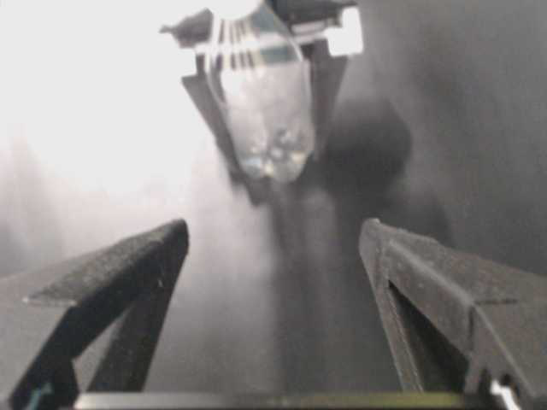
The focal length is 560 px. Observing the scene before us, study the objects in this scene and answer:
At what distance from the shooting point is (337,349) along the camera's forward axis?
0.396 metres

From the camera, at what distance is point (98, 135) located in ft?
1.692

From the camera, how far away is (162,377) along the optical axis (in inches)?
16.03

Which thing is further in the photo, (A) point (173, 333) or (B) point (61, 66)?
(B) point (61, 66)

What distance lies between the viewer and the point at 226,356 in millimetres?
406

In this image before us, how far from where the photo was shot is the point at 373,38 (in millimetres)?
514

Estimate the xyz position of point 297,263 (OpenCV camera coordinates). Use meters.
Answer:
(0.021, 0.039, 0.429)

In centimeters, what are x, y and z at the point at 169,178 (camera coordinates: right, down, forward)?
(-8.7, -3.1, 48.3)

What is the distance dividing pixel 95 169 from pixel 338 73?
232 millimetres

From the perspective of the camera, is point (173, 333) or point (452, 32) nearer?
point (173, 333)

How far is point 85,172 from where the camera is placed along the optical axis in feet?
1.639

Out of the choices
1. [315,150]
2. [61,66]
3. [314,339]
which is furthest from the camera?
[61,66]

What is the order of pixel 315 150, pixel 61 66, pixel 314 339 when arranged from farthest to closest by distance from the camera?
1. pixel 61 66
2. pixel 315 150
3. pixel 314 339

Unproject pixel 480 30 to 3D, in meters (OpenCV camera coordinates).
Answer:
(0.190, -0.165, 0.500)

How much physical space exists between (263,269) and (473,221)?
0.164 metres

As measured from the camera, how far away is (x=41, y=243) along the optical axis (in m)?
0.474

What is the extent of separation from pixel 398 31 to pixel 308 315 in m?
0.280

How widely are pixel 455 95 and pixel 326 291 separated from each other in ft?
0.674

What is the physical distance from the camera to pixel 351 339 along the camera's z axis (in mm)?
398

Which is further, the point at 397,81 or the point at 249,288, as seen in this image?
the point at 397,81

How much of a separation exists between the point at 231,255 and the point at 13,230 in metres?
0.199

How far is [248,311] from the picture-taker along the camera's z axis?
41.9cm

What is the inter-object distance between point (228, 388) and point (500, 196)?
251mm
